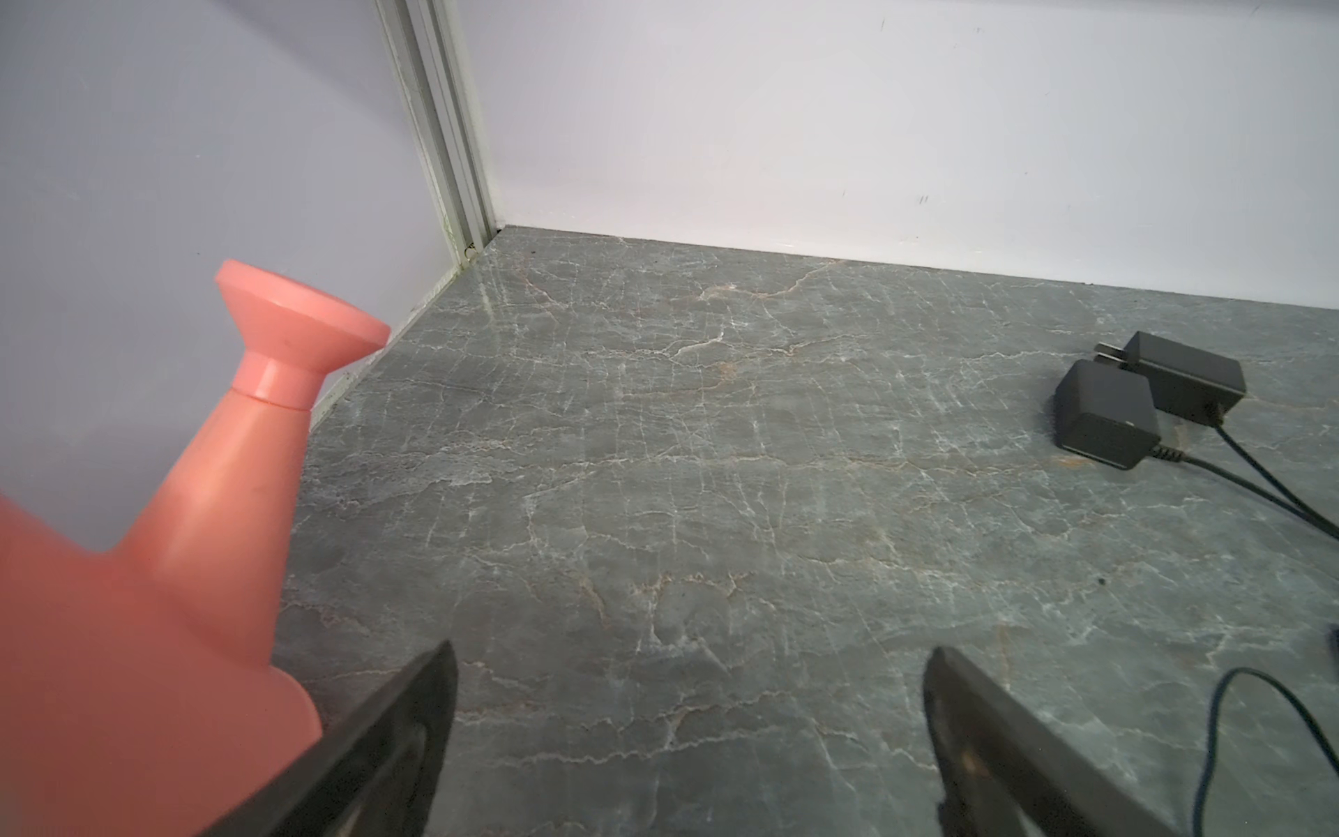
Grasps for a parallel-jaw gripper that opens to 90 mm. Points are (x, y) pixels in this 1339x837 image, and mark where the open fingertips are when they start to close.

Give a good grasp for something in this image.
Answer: [[1056, 376], [1143, 481]]

